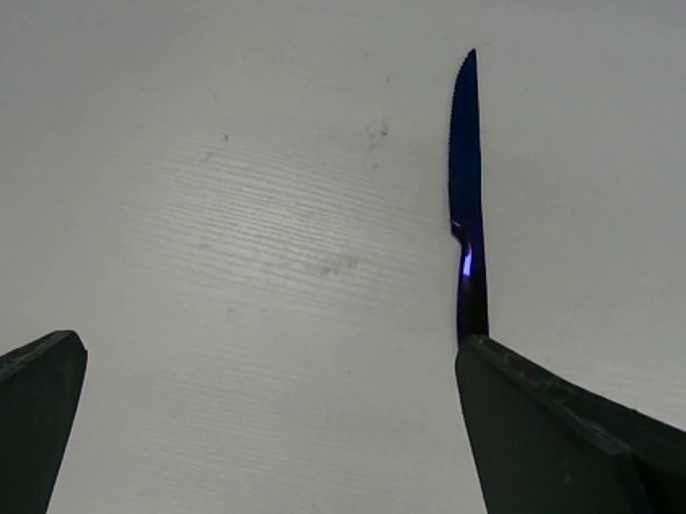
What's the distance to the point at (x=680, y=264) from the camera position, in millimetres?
376mm

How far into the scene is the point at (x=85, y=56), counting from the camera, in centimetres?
38.9cm

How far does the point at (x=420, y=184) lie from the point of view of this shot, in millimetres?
380mm

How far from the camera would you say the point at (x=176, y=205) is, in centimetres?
37.1cm

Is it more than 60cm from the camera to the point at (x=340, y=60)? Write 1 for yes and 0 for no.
0

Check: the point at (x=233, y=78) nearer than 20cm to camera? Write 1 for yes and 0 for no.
0

